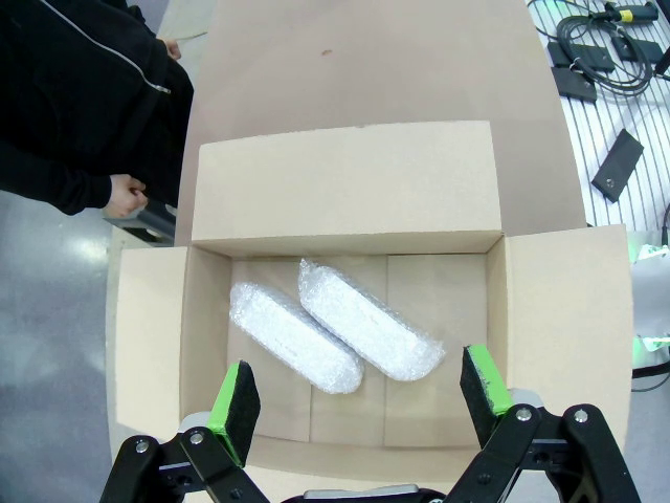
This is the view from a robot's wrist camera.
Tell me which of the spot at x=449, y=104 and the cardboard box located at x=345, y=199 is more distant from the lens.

the spot at x=449, y=104

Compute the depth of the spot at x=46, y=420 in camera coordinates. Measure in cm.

163.1 cm

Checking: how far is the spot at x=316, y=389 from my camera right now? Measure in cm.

46.4 cm

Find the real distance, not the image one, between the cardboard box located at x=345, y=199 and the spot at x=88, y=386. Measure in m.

1.911 m

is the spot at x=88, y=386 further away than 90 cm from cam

yes

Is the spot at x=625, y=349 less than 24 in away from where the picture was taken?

yes

